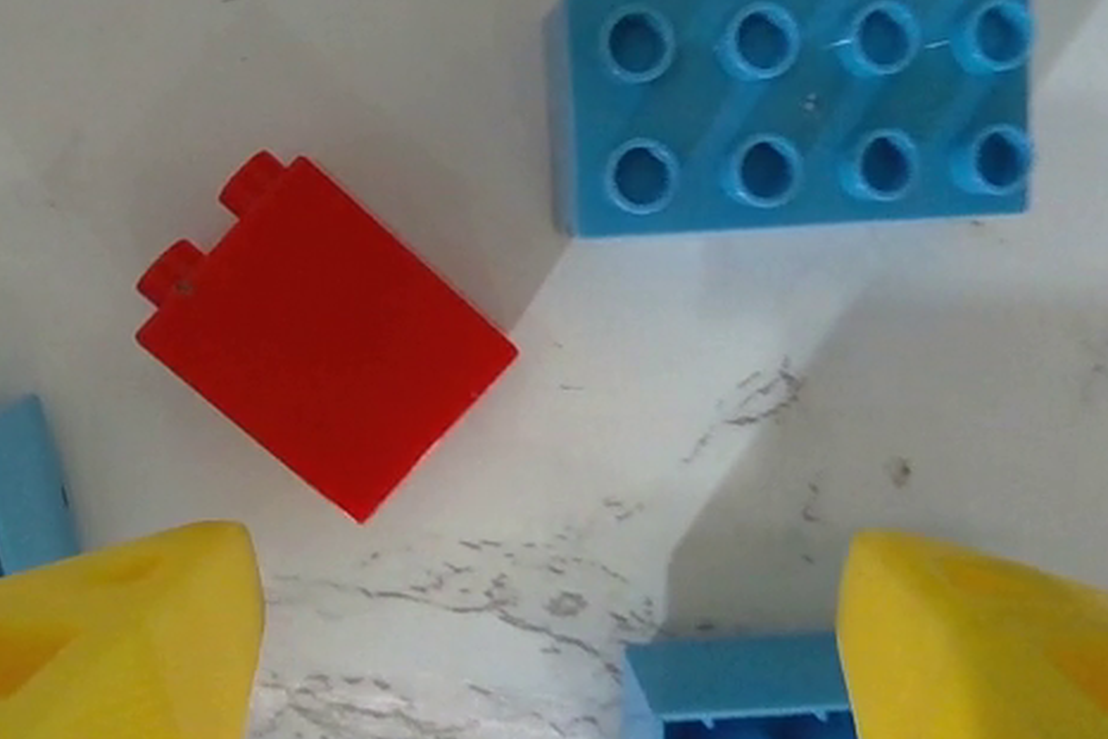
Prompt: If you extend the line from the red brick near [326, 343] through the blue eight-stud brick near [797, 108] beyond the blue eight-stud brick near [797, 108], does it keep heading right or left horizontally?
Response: right

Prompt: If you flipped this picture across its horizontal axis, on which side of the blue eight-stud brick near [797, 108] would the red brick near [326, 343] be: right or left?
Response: left

